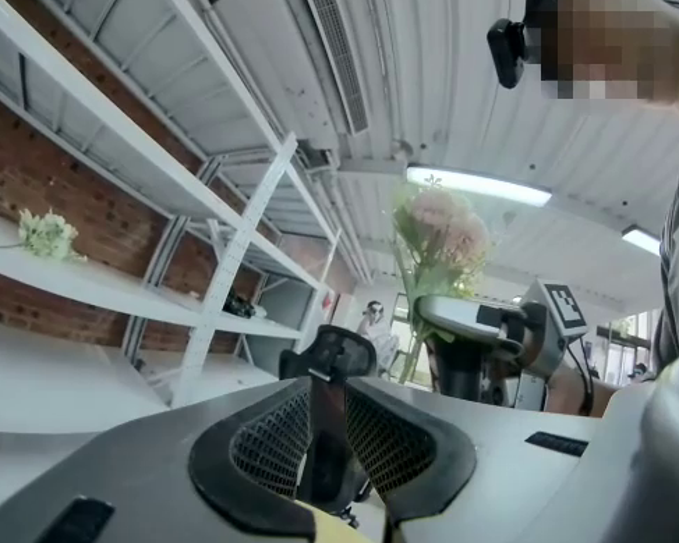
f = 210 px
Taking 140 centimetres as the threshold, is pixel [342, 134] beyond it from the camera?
Yes.
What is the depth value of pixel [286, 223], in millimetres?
~1787 millimetres.
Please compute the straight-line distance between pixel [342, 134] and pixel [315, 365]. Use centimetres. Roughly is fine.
~207 centimetres.
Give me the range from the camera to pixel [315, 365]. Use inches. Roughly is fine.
~29 inches.
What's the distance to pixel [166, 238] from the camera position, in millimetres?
~977 millimetres.
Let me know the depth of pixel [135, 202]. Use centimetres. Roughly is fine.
~81 centimetres.
